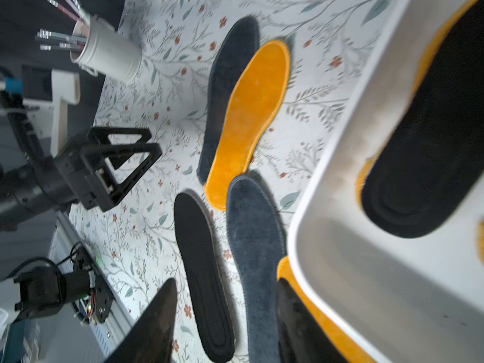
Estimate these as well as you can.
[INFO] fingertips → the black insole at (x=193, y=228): 269 millimetres
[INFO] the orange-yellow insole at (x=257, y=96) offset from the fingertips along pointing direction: 250 millimetres
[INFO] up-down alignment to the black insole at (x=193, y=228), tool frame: 153 millimetres down
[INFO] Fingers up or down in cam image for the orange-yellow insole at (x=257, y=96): Up
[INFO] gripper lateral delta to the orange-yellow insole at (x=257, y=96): 39 millimetres right
